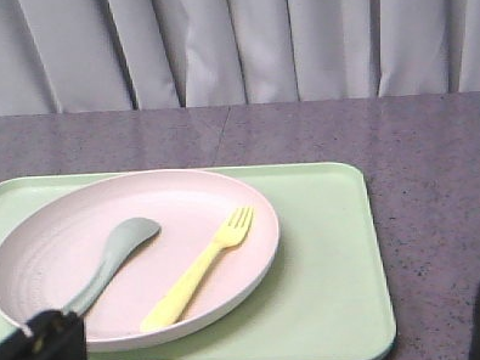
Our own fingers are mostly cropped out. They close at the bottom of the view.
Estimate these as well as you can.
Q: Am I, at my fingertips, closer than 19 centimetres to the grey-green spoon? Reply YES or NO.
A: NO
